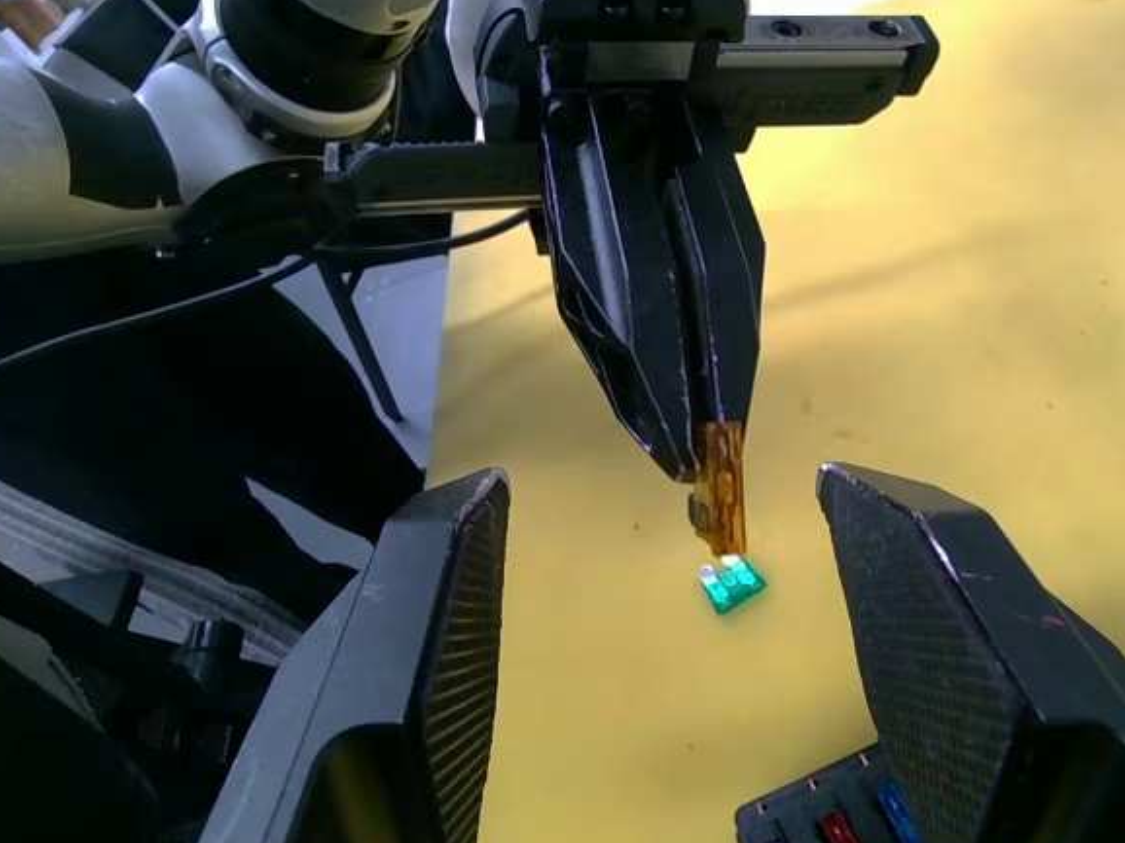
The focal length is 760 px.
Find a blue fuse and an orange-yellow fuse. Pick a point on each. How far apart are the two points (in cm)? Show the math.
Blue fuse: pixel (728, 585), depth ≈ 23.7 cm
Orange-yellow fuse: pixel (717, 505), depth ≈ 10.7 cm
Difference in the image plane ≈ 4.6 cm
Depth difference = 23.7 - 10.7 = 13.0 cm
Total distance = √(difference in the image plane² + depth difference²) = √(4.6² + 13.0²) = 13.8 cm
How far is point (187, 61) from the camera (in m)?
0.266
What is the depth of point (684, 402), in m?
0.110
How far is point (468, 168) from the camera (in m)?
0.150
